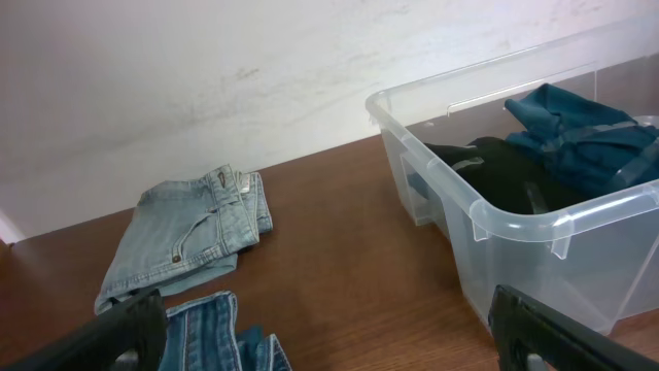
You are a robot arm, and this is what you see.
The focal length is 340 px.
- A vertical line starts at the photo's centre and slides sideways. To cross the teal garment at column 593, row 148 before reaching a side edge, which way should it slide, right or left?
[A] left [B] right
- B
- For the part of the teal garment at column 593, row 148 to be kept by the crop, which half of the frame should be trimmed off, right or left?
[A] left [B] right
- A
